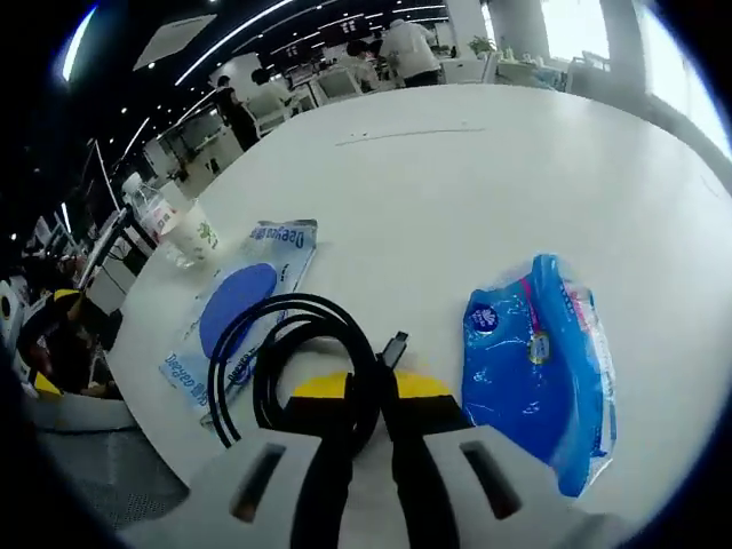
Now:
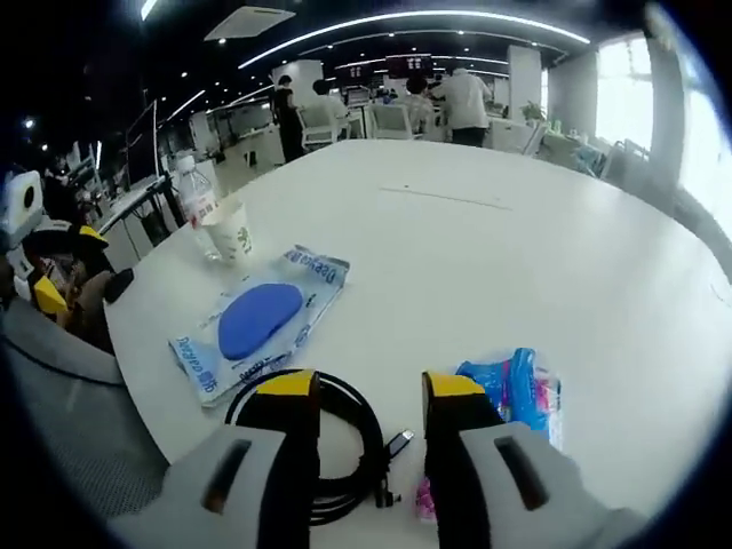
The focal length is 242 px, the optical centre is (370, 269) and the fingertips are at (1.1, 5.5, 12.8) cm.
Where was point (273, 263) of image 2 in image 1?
[241, 248]
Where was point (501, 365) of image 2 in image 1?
[520, 284]
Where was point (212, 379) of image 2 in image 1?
[204, 390]
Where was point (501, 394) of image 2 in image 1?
[530, 319]
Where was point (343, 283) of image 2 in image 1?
[315, 243]
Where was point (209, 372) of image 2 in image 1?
[201, 383]
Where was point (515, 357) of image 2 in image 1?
[535, 269]
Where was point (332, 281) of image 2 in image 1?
[302, 244]
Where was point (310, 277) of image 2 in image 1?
[279, 248]
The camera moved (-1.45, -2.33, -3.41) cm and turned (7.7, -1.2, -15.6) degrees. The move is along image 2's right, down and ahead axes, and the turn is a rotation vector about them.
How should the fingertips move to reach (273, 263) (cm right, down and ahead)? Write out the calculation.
Same point in image 1: (241, 248)
Lens distortion: too large to triangulate
Depth ≈ 30.6 cm
Right of the camera ≈ -12.9 cm
Down from the camera ≈ -0.8 cm
From the fingertips = (right, down, depth) - fingertips = (-12.9, -0.8, 30.6) - (1.1, 5.5, 12.8) = (-14.0, -6.3, 17.8) cm
Between the fingers? no
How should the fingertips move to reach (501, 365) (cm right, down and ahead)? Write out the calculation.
Same point in image 1: (520, 284)
Lens distortion: too large to triangulate
Depth ≈ 15.9 cm
Right of the camera ≈ 10.3 cm
Down from the camera ≈ 7.5 cm
From the fingertips = (right, down, depth) - fingertips = (10.3, 7.5, 15.9) - (1.1, 5.5, 12.8) = (9.2, 2.0, 3.1) cm
Between the fingers? no
